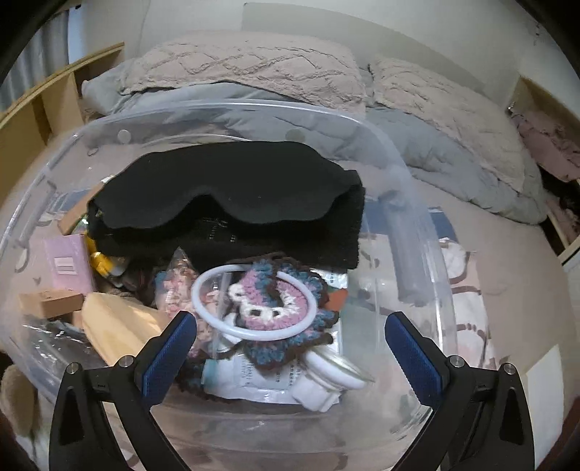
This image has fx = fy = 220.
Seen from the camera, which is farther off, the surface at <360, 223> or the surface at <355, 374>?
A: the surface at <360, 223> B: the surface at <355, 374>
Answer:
A
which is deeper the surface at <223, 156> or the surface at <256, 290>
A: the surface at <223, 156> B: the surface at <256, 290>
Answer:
A
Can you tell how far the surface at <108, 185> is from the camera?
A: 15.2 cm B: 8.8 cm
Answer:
A
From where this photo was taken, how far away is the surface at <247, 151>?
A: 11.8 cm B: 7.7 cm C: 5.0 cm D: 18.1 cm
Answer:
D
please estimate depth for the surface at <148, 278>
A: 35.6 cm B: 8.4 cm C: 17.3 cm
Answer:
C
